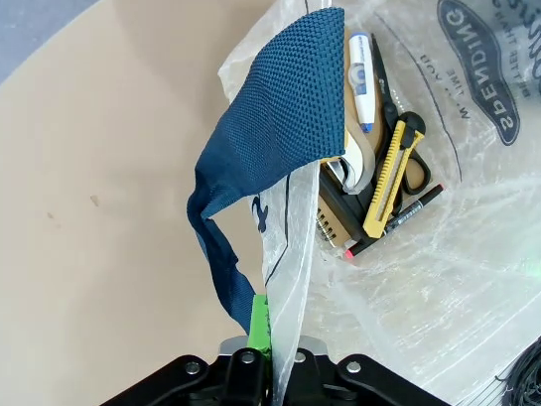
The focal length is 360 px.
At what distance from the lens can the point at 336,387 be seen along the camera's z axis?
9.0cm

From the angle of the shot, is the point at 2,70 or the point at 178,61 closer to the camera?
the point at 178,61

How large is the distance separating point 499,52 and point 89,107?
39.8 cm

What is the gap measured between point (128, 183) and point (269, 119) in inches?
11.60

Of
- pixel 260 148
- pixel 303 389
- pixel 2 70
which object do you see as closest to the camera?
pixel 303 389

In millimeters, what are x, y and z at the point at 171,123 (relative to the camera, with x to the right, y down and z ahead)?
(-104, -83, 360)

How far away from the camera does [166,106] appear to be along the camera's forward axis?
357 mm

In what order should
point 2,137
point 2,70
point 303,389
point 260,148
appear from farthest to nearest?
point 2,70, point 2,137, point 260,148, point 303,389

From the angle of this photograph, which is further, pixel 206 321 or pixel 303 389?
pixel 206 321

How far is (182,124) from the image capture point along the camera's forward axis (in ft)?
1.186

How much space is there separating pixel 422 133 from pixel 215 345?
0.325 m

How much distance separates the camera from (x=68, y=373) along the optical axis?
37.2 centimetres

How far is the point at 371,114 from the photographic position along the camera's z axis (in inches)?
13.58

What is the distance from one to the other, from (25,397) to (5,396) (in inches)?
1.60

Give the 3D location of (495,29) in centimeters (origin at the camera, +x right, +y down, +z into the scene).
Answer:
(17.7, -13.8, 22.1)

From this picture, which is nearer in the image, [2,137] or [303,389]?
[303,389]

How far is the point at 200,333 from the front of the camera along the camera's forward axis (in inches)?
15.25

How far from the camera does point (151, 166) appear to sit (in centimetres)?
36.2

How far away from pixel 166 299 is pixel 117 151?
0.169 metres

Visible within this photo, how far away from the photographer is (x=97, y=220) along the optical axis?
1.184 feet

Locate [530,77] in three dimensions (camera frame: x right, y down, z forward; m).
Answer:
(0.202, -0.099, 0.217)

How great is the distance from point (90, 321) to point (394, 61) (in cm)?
45.9

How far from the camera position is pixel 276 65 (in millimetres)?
99
